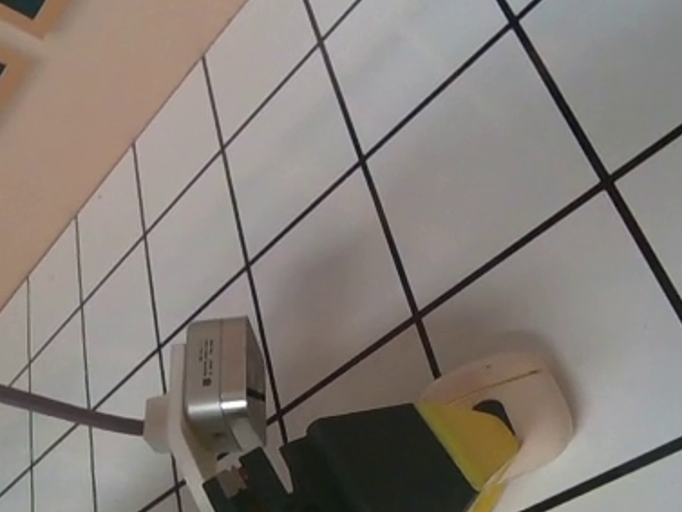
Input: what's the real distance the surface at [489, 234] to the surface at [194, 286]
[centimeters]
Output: 22.8 centimeters
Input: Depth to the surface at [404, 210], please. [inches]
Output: 13.9 inches
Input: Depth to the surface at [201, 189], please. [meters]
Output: 0.497 meters
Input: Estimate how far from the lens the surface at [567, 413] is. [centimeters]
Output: 25.6 centimeters
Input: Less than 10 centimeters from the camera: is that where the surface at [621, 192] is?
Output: no
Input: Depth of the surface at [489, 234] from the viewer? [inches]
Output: 12.3 inches
